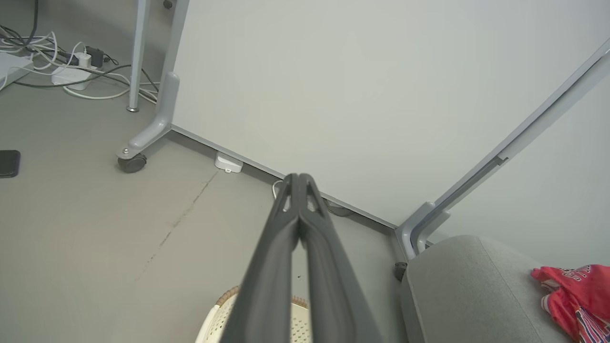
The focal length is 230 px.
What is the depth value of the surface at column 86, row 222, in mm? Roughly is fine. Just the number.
497
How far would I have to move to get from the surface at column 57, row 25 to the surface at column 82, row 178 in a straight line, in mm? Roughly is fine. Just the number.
1081
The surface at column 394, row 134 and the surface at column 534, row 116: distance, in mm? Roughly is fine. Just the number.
403
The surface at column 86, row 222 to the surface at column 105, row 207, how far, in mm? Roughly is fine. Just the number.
51
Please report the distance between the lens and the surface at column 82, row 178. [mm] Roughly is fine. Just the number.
565
